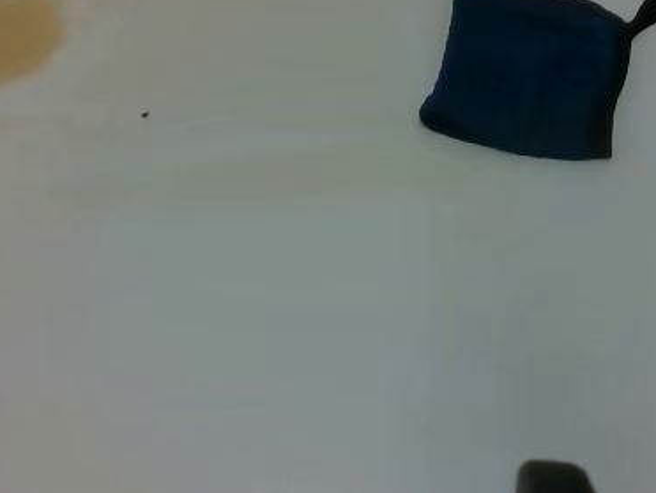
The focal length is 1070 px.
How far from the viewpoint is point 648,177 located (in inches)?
22.63

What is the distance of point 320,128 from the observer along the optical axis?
60.1 cm

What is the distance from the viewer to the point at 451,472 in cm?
49.1

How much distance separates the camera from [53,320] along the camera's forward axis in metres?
0.542

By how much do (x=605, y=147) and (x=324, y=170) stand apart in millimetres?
154

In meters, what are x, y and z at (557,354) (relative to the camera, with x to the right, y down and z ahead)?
(0.112, 0.053, 0.521)

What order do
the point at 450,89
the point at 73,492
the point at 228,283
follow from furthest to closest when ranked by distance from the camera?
1. the point at 450,89
2. the point at 228,283
3. the point at 73,492

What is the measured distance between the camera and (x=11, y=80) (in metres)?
0.626

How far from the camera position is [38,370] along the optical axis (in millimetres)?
528

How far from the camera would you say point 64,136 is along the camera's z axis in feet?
1.979

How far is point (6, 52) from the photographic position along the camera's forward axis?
2.094 ft

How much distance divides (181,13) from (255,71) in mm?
65

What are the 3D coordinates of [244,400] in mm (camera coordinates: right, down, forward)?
(-40, 73, 515)

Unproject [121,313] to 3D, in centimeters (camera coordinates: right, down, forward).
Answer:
(-10.3, 3.4, 54.2)

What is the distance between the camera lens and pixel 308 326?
534mm

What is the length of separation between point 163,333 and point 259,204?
88mm

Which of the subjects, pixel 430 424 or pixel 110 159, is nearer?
pixel 430 424

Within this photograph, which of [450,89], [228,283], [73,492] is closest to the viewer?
[73,492]

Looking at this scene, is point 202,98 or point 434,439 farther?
point 202,98

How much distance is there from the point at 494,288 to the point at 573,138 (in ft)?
0.351

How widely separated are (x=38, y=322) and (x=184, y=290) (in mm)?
73

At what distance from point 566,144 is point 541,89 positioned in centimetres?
4.0
